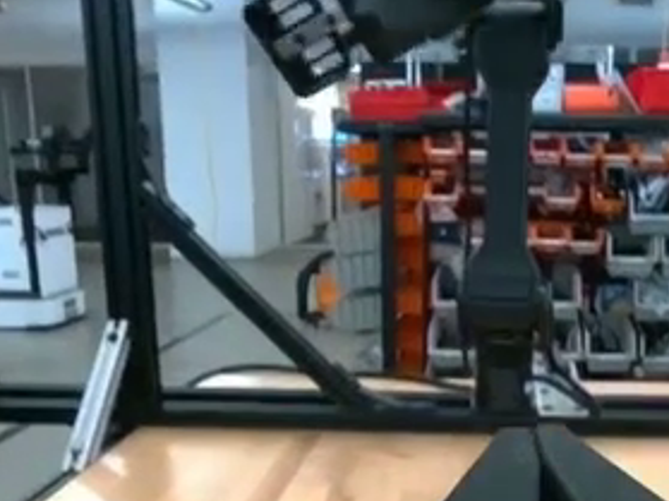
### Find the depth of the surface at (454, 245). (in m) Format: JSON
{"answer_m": 2.59}

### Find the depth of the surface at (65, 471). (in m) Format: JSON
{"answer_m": 0.68}

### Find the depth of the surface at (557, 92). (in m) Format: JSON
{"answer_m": 2.30}

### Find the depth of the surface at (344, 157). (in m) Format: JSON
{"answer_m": 2.83}

